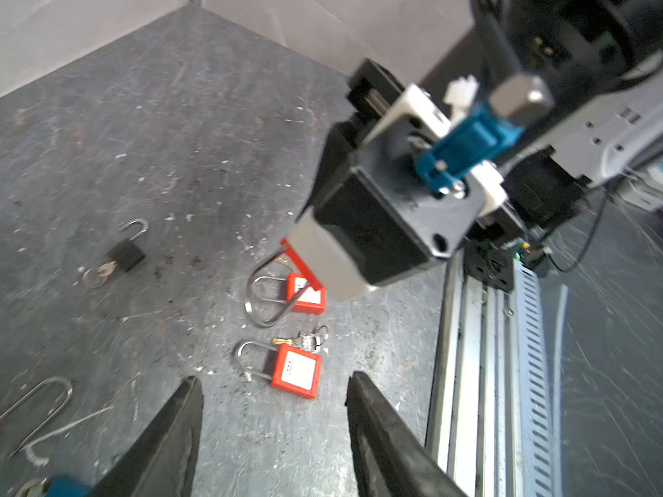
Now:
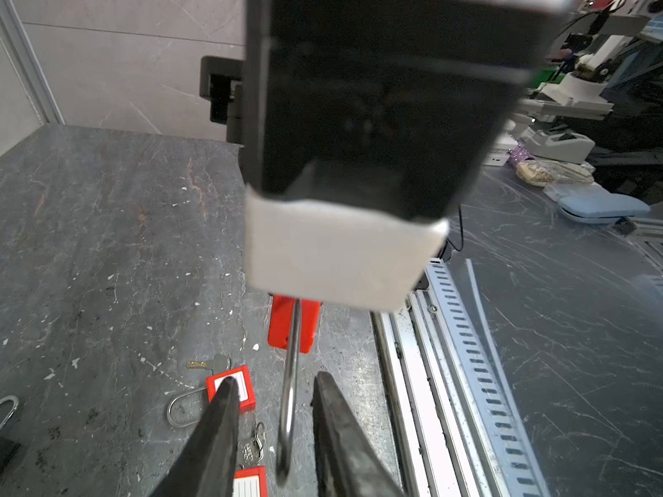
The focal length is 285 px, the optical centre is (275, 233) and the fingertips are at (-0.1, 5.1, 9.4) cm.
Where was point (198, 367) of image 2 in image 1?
[282, 263]
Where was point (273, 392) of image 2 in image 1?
[338, 310]
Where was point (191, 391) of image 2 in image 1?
[272, 278]
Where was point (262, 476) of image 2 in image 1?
[318, 363]
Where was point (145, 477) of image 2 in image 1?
[227, 321]
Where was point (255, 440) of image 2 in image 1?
[315, 337]
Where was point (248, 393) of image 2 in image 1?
[320, 301]
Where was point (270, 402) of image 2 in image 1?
[333, 316]
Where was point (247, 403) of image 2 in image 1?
[318, 307]
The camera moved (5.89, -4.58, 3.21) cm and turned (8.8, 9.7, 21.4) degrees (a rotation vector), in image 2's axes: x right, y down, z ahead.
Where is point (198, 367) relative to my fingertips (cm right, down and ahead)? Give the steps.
In image 1: (282, 263)
Lens distortion: small, but non-square pixels can throw off triangulation
Estimated depth ≈ 32.6 cm
Right of the camera ≈ -8.8 cm
Down from the camera ≈ 14.4 cm
Offset = (right, down, depth) - fingertips = (-8.8, 14.4, 32.6) - (-0.1, 5.1, 9.4) = (-8.7, 9.3, 23.2) cm
Between the fingers? no
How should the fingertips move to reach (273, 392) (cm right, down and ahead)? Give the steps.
In image 1: (338, 310)
Lens distortion: small, but non-square pixels can throw off triangulation
Estimated depth ≈ 31.4 cm
Right of the camera ≈ -0.3 cm
Down from the camera ≈ 16.5 cm
Offset = (right, down, depth) - fingertips = (-0.3, 16.5, 31.4) - (-0.1, 5.1, 9.4) = (-0.2, 11.4, 22.0) cm
Between the fingers? no
